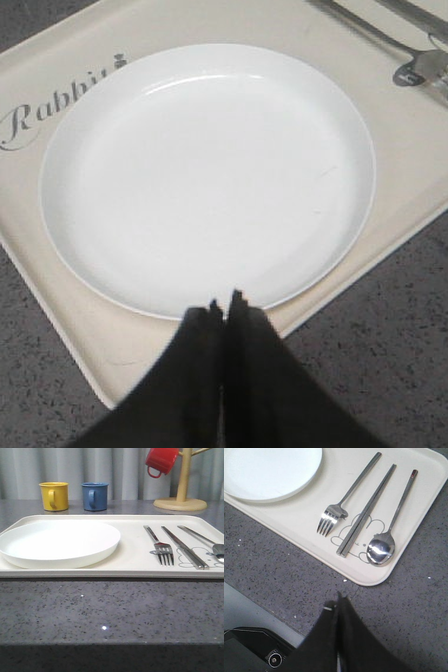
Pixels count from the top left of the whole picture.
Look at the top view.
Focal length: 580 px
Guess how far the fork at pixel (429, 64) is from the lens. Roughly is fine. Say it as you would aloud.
three hundred fifty-eight millimetres

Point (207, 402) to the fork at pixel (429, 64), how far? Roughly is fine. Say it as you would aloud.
three hundred twenty-nine millimetres

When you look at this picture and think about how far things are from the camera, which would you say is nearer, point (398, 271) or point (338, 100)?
point (398, 271)

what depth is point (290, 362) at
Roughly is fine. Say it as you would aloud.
ninety-four millimetres

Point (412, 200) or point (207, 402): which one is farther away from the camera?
point (412, 200)

